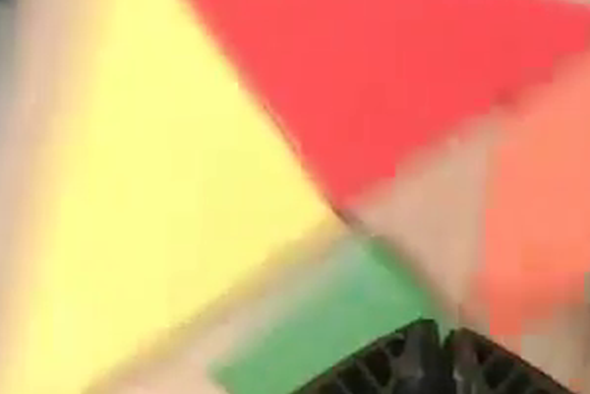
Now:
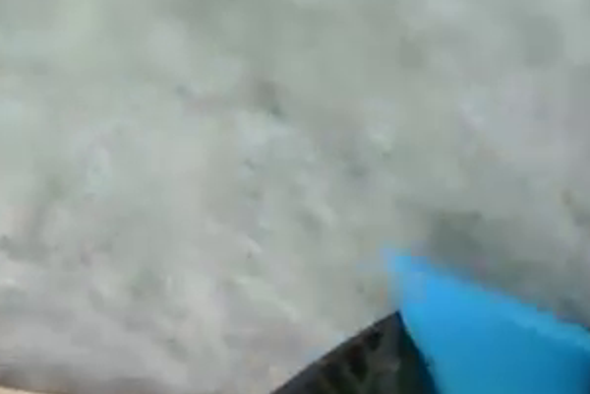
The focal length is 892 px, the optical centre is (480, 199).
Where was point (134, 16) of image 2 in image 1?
out of view
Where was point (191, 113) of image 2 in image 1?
out of view
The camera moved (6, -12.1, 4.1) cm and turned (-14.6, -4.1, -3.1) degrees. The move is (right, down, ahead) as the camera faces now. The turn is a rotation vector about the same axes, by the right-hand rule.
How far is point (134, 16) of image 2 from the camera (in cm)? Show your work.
Same point in image 1: out of view, so can't triangulate
Estimated depth ≈ 11.1 cm
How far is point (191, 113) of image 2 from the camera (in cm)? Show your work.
Same point in image 1: out of view, so can't triangulate
Estimated depth ≈ 11.4 cm
